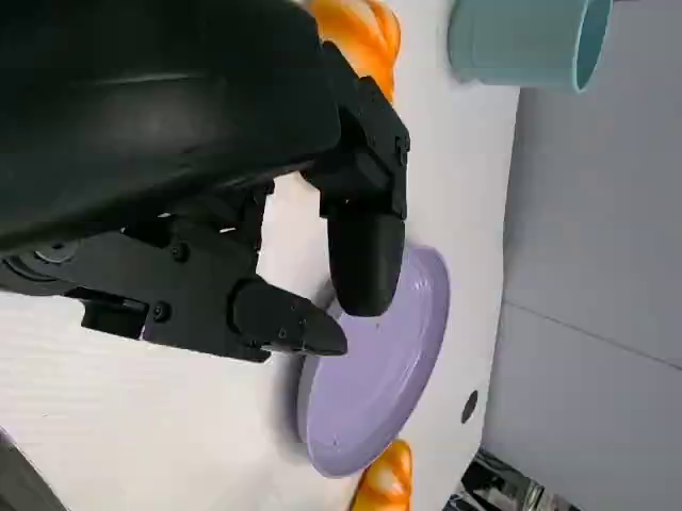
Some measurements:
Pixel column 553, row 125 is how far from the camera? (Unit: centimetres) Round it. Maybe 47 cm.
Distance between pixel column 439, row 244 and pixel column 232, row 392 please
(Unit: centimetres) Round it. They're about 24 cm apart.
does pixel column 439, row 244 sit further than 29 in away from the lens Nope
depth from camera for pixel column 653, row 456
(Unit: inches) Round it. It's roughly 21 in from the lens.
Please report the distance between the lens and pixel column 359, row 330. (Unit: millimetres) Looks like 334 mm.
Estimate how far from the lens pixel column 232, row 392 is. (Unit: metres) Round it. 0.25 m.
